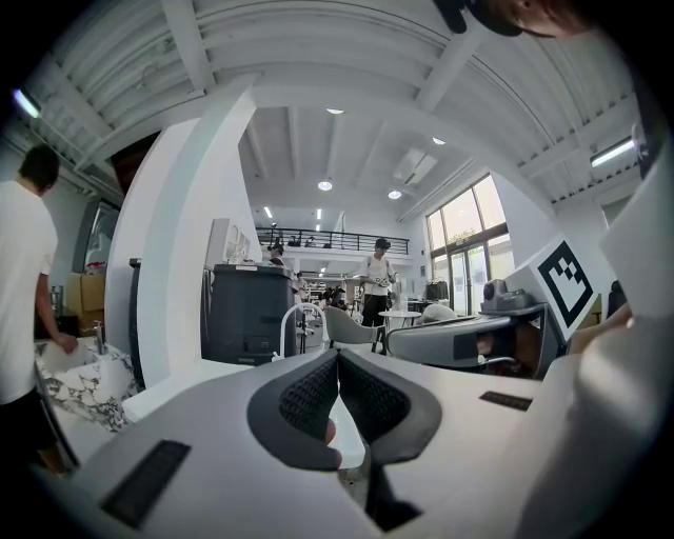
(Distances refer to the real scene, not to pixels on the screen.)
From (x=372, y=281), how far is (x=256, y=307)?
1638mm

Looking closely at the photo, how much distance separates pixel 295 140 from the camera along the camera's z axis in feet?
12.872

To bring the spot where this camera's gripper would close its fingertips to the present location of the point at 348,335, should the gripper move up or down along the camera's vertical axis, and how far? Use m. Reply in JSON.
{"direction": "down", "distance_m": 0.409}

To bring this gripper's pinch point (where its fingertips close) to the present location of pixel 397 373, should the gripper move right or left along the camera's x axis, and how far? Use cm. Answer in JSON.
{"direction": "right", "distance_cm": 2.3}

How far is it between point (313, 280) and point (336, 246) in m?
1.676

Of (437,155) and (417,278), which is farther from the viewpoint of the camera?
(417,278)

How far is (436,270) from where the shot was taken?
580.0cm

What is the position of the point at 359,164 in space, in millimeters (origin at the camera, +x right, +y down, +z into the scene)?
(826, -3720, 4884)

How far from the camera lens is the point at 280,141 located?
13.091 ft

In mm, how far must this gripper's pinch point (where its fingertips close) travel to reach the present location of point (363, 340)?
1088

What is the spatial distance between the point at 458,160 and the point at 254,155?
21.038 ft

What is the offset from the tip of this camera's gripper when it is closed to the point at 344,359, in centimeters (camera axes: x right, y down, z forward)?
(-0.2, 0.3, -1.6)

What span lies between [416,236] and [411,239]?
30.1 centimetres

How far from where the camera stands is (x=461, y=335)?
9.3 centimetres

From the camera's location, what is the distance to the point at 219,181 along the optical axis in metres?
0.710

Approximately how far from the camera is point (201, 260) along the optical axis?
659 mm

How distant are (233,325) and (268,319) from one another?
219 millimetres

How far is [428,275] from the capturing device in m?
5.898

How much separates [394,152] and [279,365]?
5903 mm

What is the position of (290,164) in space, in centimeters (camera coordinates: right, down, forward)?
(-164.2, -384.8, 496.8)

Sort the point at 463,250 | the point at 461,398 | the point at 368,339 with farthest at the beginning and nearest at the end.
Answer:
the point at 463,250 → the point at 368,339 → the point at 461,398

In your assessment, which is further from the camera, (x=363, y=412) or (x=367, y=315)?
(x=367, y=315)

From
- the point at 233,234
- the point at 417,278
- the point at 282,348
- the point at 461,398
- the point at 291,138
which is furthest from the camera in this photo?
the point at 417,278

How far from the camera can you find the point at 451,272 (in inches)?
200.07

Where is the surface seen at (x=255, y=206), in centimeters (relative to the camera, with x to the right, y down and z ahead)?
(-321.1, -258.9, 569.6)

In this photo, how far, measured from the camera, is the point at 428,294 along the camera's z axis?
550.9cm

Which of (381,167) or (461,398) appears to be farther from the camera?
(381,167)
